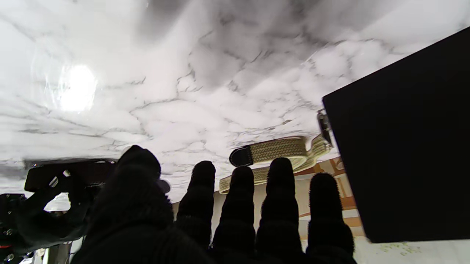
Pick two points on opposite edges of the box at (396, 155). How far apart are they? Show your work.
Physical size ~ 15.1 cm
Endpoints: (396, 62), (396, 242)
Size in the image = 242 - 62 = 180 px
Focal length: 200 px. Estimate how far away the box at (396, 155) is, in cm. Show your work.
Distance = focal length * physical size / size in the image = 200 * 15.1 / 180 = 16.8 cm
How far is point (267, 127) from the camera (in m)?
0.28
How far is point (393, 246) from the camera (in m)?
0.44
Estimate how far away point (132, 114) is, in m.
0.21
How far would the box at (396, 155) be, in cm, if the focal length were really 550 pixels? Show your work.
Distance = focal length * physical size / size in the image = 550 * 15.1 / 180 = 46.1 cm
